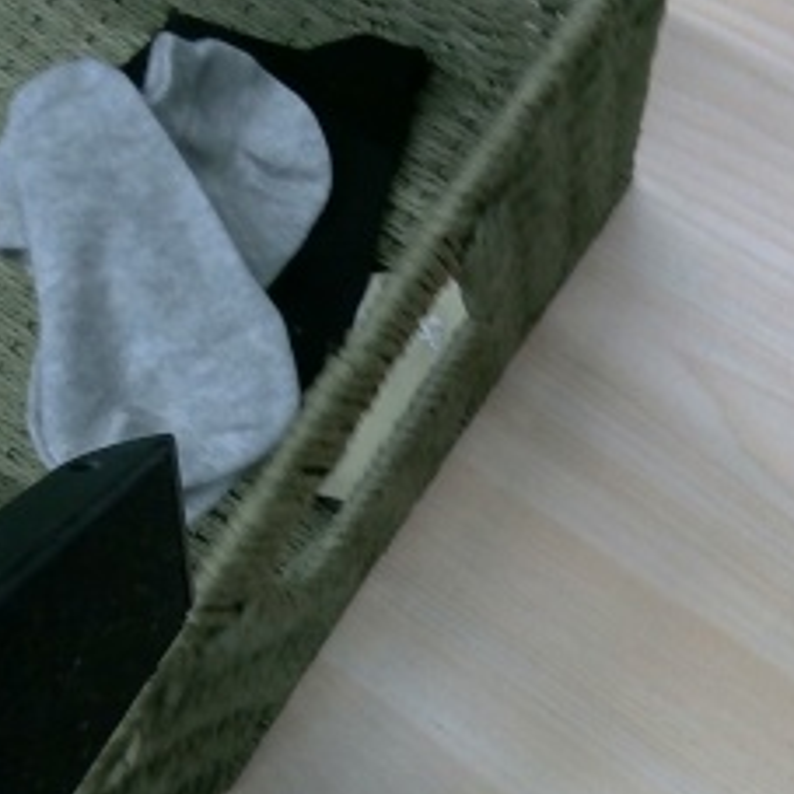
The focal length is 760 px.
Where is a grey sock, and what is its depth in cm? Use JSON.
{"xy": [162, 344], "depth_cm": 21.4}
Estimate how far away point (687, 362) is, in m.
0.255
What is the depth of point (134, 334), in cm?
21.2
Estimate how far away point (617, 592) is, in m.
0.247
